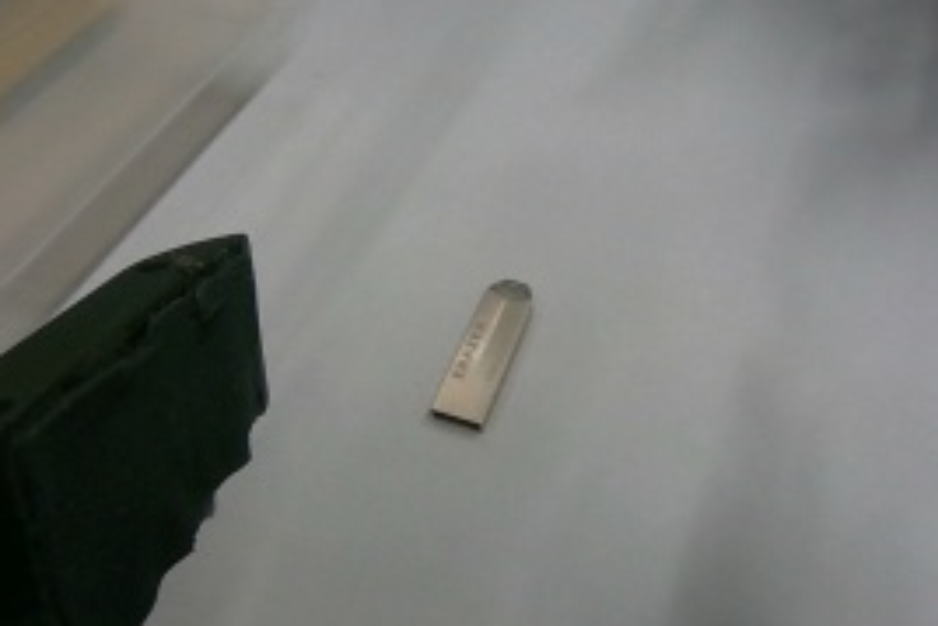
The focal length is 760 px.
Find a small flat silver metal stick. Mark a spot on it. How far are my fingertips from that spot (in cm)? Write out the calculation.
Where the fingertips would meet: at (632, 282), depth ≈ 11.2 cm
Small flat silver metal stick: at (481, 351), depth ≈ 17.5 cm
Ahead = object depth - fingertip depth = 17.5 - 11.2 = 6.3 cm
Right of the fingertips ≈ -2.9 cm
Down from the fingertips ≈ 2.0 cm
Distance = sqrt(ahead^2 + right^2 + down^2) = sqrt(6.3^2 + (-2.9)^2 + 2.0^2) = 7.2 cm
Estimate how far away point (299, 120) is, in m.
0.229
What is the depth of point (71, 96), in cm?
17.3
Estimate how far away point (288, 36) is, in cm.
25.8
